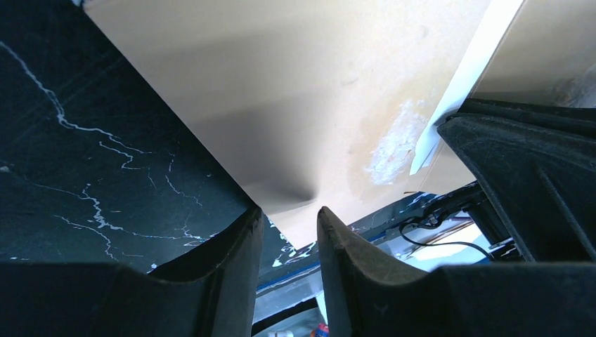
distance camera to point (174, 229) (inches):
5.2
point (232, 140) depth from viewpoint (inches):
3.6
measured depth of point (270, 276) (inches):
12.3
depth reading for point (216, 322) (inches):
2.6
